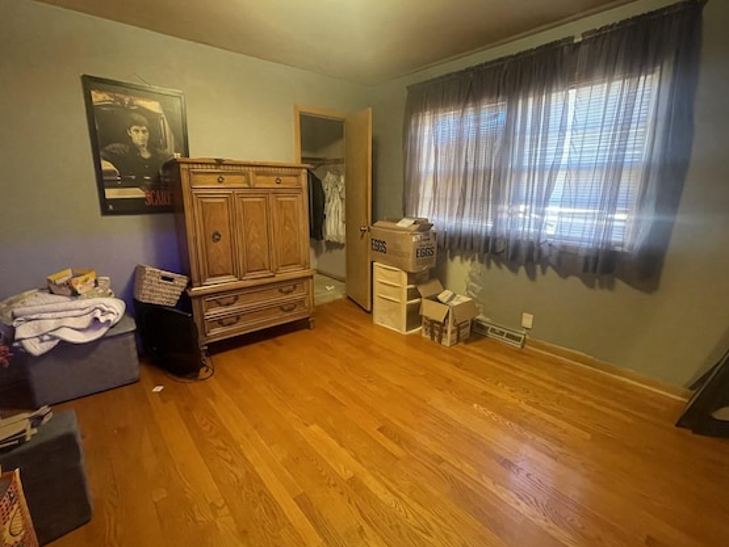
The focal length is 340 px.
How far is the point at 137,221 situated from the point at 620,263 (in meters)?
3.39

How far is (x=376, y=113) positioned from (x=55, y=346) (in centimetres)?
334

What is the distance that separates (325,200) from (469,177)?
220 cm

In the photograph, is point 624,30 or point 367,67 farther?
point 367,67

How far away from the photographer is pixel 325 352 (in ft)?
8.95

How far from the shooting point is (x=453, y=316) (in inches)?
109

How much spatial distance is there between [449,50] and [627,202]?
1.75 metres

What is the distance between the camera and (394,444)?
175cm

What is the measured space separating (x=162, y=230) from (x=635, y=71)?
11.0ft

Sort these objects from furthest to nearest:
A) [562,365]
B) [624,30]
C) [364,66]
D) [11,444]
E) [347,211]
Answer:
[347,211] → [364,66] → [562,365] → [624,30] → [11,444]

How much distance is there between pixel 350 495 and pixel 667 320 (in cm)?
214

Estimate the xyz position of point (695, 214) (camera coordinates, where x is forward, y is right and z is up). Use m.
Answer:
(1.91, 1.88, 0.34)

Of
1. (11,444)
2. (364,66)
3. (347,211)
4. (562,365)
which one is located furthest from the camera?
(347,211)

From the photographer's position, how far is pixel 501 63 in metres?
2.52

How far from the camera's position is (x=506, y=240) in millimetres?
2709

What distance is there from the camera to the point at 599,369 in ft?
7.92

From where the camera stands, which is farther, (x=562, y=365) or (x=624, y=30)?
(x=562, y=365)

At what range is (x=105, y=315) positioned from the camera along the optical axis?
2.10 m

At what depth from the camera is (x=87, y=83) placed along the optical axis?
223 cm

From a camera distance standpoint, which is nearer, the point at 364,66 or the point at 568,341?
the point at 568,341

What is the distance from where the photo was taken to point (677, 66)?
5.98ft

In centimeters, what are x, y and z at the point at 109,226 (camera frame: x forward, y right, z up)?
(247, -183, 34)

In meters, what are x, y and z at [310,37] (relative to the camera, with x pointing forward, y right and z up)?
(2.48, -0.40, 1.75)
